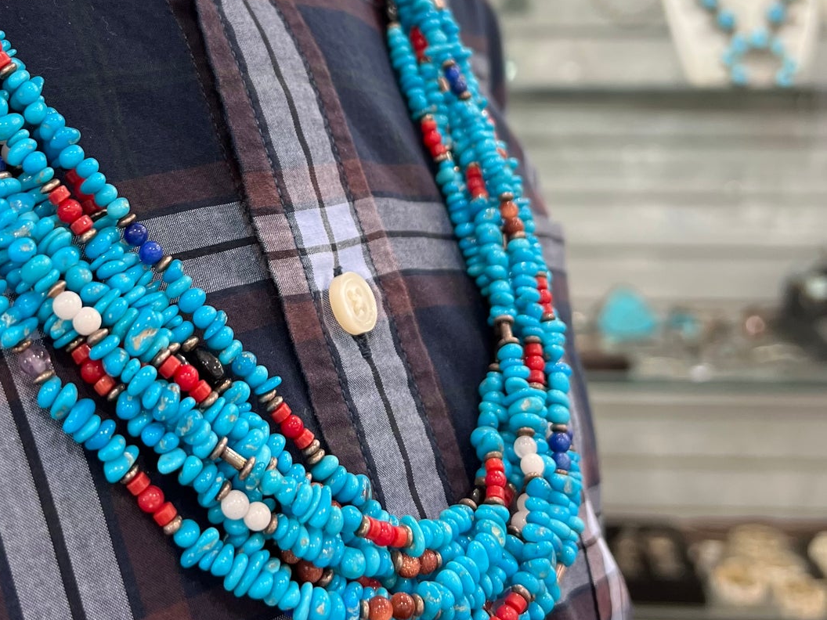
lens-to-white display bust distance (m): 1.41
